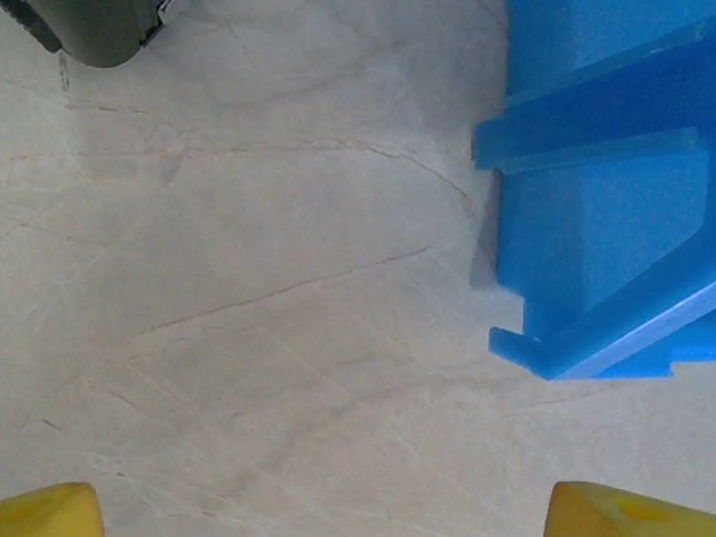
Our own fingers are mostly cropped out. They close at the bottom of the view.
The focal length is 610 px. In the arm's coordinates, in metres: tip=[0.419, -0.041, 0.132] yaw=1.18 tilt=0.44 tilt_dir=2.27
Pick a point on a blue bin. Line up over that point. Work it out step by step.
Blue bin: at (647, 142)
Spot straight below the gripper: (249, 374)
Error right in the picture ≈ 0.070 m
Error up in the picture ≈ 0.061 m
Picture right, in the arm's axes = (cos(yaw), sin(yaw)) = (cos(1.18), sin(1.18)) = (0.381, 0.925)
Picture up, in the arm's axes = (-sin(yaw), cos(yaw)) = (-0.925, 0.381)
Move = error right · picture right + error up · picture up = 0.070 · (0.381, 0.925) + 0.061 · (-0.925, 0.381) = (-0.030, 0.088) m
Target = tip + move = (0.419, -0.041) + (-0.030, 0.088) = (0.389, 0.047) m
Distance to move = √((-0.030)² + 0.088²) = 0.093 m
Already lined up (within 0.02 m)? 0.093 ≥ 0.02, so no
